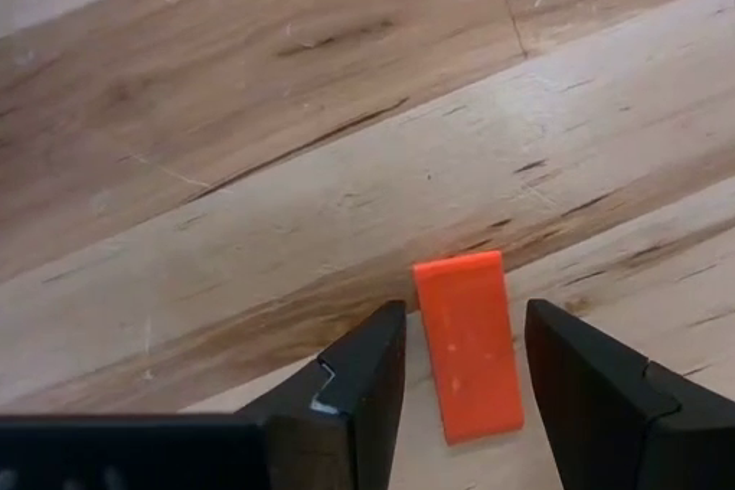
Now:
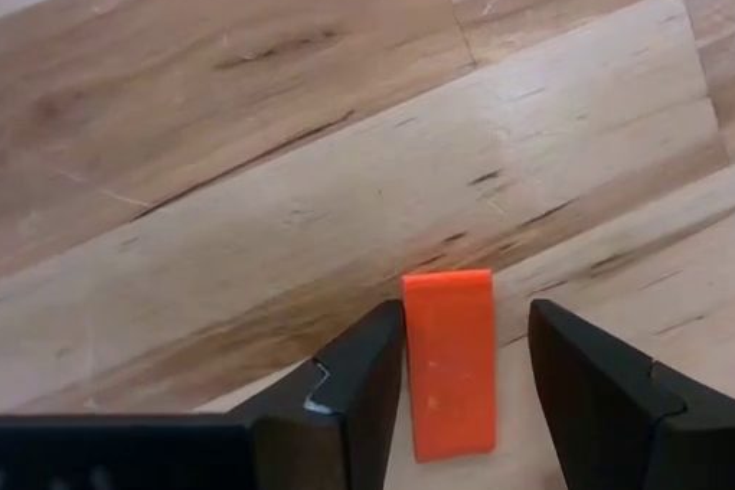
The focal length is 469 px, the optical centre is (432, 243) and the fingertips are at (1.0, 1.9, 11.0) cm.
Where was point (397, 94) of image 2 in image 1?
[448, 83]
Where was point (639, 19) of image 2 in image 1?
[687, 12]
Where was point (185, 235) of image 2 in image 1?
[242, 215]
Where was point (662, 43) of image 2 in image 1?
[709, 37]
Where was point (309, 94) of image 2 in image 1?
[364, 81]
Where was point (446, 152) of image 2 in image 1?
[493, 140]
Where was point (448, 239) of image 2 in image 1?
[495, 225]
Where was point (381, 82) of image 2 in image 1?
[434, 71]
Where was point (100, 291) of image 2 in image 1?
[160, 268]
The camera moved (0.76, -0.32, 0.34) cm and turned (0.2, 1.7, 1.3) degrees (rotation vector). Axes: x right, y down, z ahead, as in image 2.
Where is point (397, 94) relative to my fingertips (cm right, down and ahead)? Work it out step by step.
Same point in image 1: (448, 83)
Lens distortion: small
Corrected for the turn = (448, 83) rotated by (-0.2, -1.7, -1.3) degrees = (430, 85)
Parallax in x = 430 - 397 = 33 px
Pixels from centre = 430 - 432 = -2 px
Depth = (focal length * move right - pixels from centre * move ahead) / parallax = (469 * 0.76 - (-2) * 0.34) / 33 = (356.44 - (-0.68)) / 33 = 357.12 / 33 = 10.8 cm
Right of the camera = (x - centre x) * depth / focal length = (397 - 432) * 10.8 / 469 = -0.8 cm
Down from the camera = (y - centre y) * depth / focal length = (94 - 243) * 10.8 / 469 = -3.4 cm
Offset = (right, down, depth) - fingertips = (-0.8, -3.4, 10.8) - (1.0, 1.9, 11.0) = (-1.8, -5.3, -0.2) cm
Is that point where the fingertips would close? no
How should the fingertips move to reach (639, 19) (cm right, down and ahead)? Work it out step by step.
Same point in image 1: (687, 12)
Lens distortion: small
Corrected for the turn = (687, 12) rotated by (-0.2, -1.7, -1.3) degrees = (664, 12)
Parallax in x = 664 - 639 = 25 px
Pixels from centre = 664 - 432 = 232 px
Depth = (focal length * move right - pixels from centre * move ahead) / parallax = (469 * 0.76 - 232 * 0.34) / 25 = (356.44 - 78.88) / 25 = 277.56 / 25 = 11.1 cm
Right of the camera = (x - centre x) * depth / focal length = (639 - 432) * 11.1 / 469 = 4.9 cm
Down from the camera = (y - centre y) * depth / focal length = (19 - 243) * 11.1 / 469 = -5.3 cm
Offset = (right, down, depth) - fingertips = (4.9, -5.3, 11.1) - (1.0, 1.9, 11.0) = (3.9, -7.2, 0.1) cm
Is that point where the fingertips would close? no
